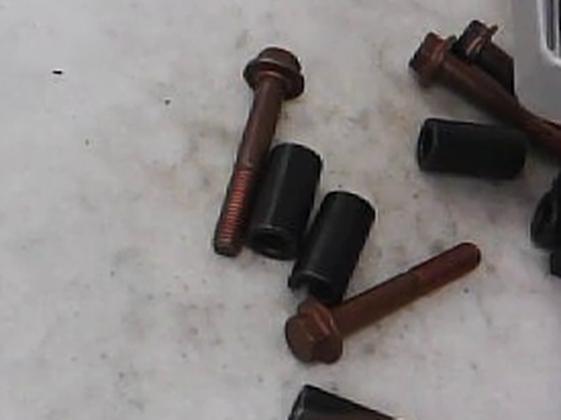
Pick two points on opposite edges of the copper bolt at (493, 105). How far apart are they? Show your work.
Real size ≈ 6.1 cm
Endpoints: (420, 47), (553, 154)
Size in the image = √((553 - 420)² + (154 - 47)²) = 171 px
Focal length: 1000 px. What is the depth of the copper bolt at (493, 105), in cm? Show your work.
Distance from the camera = focal length × real size / size in the image = 1000 × 6.1 / 171 = 35.7 cm
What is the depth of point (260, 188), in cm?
31.5
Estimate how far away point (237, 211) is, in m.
0.31
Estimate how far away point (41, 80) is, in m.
0.32
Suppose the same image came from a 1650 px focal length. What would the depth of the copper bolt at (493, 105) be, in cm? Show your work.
Distance from the camera = focal length × real size / size in the image = 1650 × 6.1 / 171 = 58.9 cm
